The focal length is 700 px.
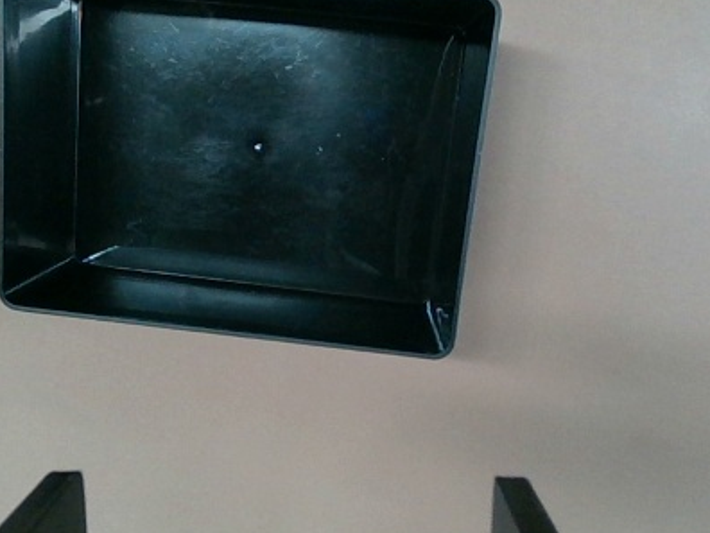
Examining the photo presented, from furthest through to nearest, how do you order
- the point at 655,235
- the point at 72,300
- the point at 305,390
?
the point at 305,390
the point at 655,235
the point at 72,300

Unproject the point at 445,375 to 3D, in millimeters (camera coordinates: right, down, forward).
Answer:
(75, 91, 584)

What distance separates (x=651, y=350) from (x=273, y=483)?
339mm

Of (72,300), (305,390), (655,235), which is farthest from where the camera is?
(305,390)

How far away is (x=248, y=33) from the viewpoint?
1.736 feet

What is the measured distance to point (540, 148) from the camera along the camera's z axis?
538 millimetres

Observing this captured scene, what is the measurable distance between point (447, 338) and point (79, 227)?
31.7cm

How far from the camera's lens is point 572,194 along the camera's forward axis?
544mm

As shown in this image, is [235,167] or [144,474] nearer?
[235,167]

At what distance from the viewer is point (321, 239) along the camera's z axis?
0.564m

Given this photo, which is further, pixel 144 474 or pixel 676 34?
pixel 144 474

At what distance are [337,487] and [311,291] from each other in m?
0.177

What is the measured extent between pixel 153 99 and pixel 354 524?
1.317 ft

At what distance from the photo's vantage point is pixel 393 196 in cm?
55.2

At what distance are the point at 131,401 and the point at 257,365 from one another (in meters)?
0.117

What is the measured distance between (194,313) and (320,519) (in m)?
0.238

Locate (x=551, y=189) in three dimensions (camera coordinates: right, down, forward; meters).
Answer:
(0.153, -0.061, 0.544)

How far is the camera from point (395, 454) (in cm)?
60.2

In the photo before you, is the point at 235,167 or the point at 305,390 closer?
the point at 235,167

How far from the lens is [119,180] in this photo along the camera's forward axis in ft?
1.846

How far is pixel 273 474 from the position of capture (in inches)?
24.13

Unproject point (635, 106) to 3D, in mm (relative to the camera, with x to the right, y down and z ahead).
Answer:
(214, -122, 527)

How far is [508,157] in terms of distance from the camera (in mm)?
541
